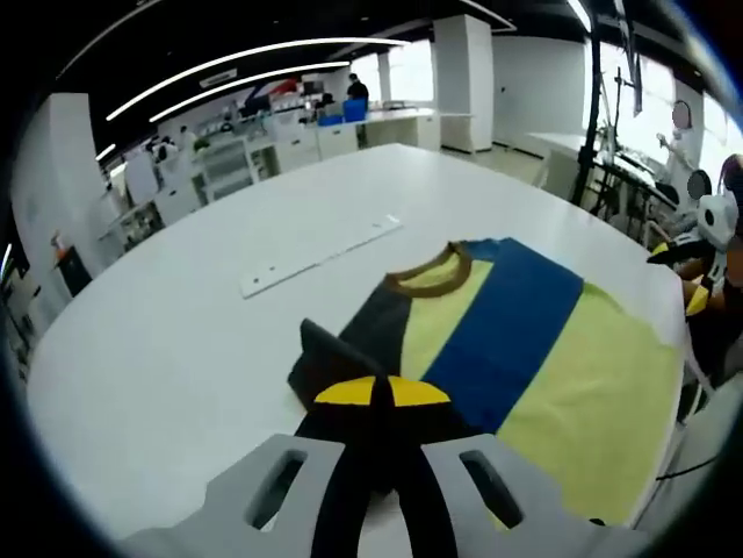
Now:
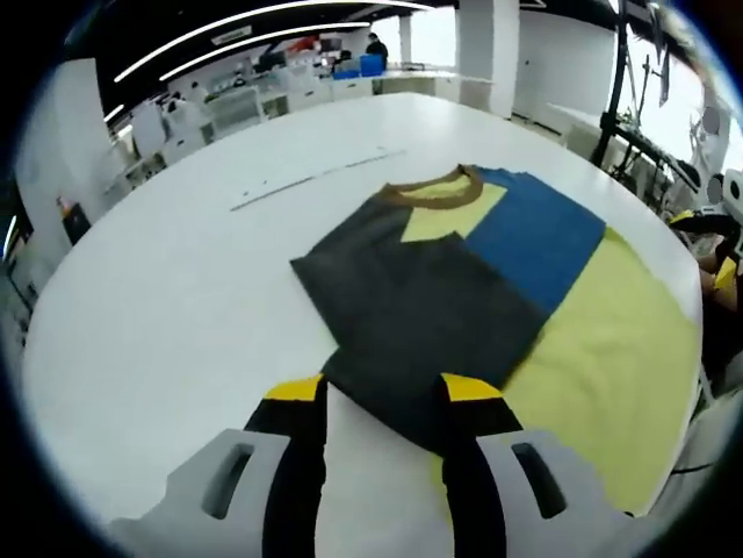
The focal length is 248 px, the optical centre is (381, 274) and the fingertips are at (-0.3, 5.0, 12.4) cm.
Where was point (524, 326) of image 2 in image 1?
[507, 395]
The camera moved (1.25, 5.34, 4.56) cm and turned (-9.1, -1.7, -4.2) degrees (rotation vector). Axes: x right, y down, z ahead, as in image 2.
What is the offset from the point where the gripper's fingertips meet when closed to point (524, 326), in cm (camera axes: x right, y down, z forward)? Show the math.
In image 1: (507, 395)
Lens distortion: too large to triangulate
Estimated depth ≈ 15.4 cm
Right of the camera ≈ 10.3 cm
Down from the camera ≈ 3.7 cm
Offset = (right, down, depth) - fingertips = (10.3, 3.7, 15.4) - (-0.3, 5.0, 12.4) = (10.6, -1.3, 3.0) cm
Is that point where the fingertips would close? no
